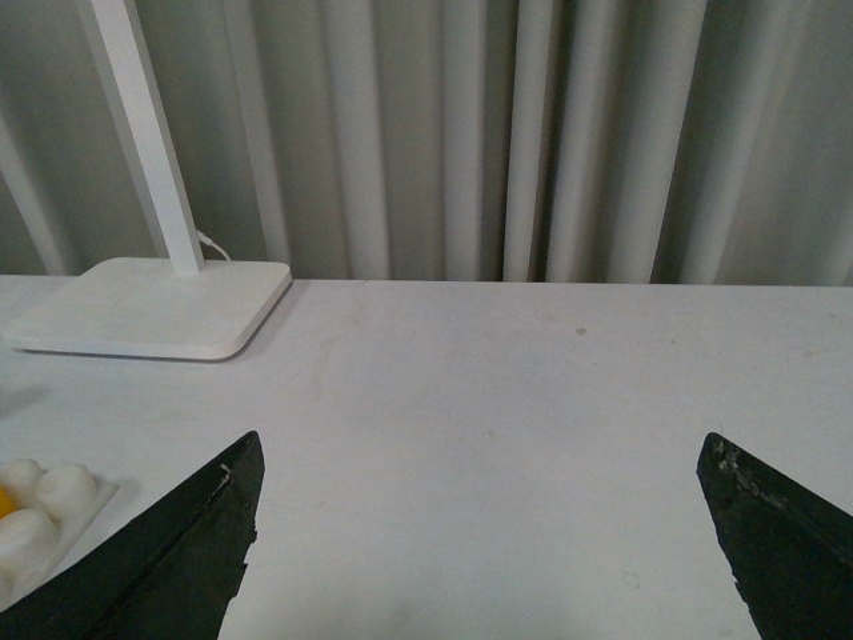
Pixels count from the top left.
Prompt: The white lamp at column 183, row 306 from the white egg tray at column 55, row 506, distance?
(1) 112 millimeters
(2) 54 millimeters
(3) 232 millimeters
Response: (3) 232 millimeters

